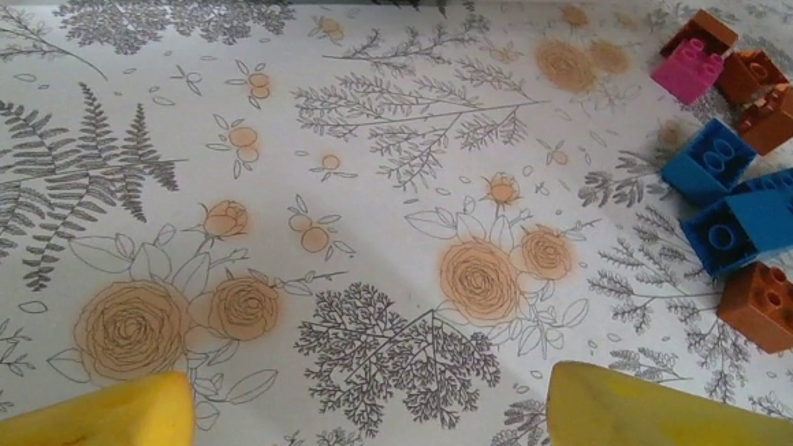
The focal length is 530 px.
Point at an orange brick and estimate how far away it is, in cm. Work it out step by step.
Pixel: (758, 293)
Endpoints: (755, 263), (755, 344)
Size in the image = 344 - 263 = 81 px
Actual size ~ 4.0 cm
Distance = focal length * actual size / size in the image = 530 * 4.0 / 81 = 26.2 cm
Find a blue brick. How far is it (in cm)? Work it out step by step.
Pixel: (743, 229)
Endpoints: (730, 195), (755, 259)
Size in the image = sqrt((755 - 730)**2 + (259 - 195)**2) = 69 px
Actual size ~ 3.3 cm
Distance = focal length * actual size / size in the image = 530 * 3.3 / 69 = 25.3 cm
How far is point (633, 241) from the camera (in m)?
0.280
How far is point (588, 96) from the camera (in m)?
0.331
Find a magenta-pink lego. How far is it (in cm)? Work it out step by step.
Pixel: (688, 74)
Endpoints: (669, 92), (706, 54)
Size in the image = sqrt((706 - 669)**2 + (92 - 54)**2) = 53 px
Actual size ~ 3.6 cm
Distance = focal length * actual size / size in the image = 530 * 3.6 / 53 = 36.0 cm
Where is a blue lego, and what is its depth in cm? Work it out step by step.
Pixel: (706, 170)
Endpoints: (687, 143), (731, 187)
Size in the image = sqrt((731 - 687)**2 + (187 - 143)**2) = 62 px
Actual size ~ 3.3 cm
Distance = focal length * actual size / size in the image = 530 * 3.3 / 62 = 28.2 cm
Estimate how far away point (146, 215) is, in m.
0.220
